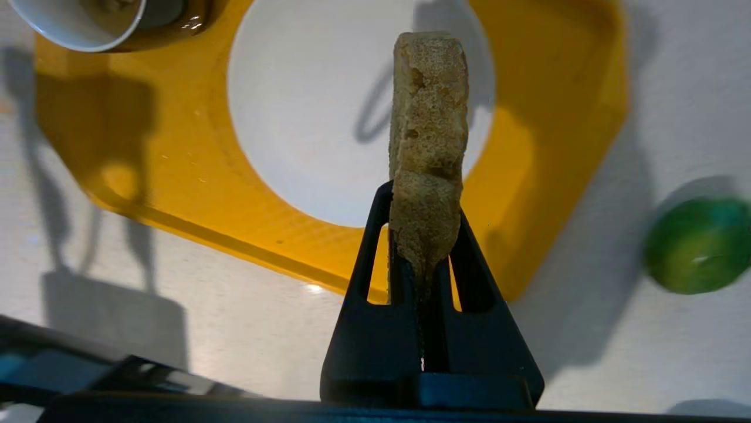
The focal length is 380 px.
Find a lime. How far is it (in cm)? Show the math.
Pixel: (697, 248)
Edges: (697, 198), (697, 293)
Apparent size = 293 - 198 = 95 px
Actual size ≈ 7.0 cm
Distance from the camera = focal length * actual size / apparent size = 380 * 7.0 / 95 = 28.0 cm
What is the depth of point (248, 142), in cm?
30.2
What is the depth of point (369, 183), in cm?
30.4
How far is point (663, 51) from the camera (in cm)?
26.8
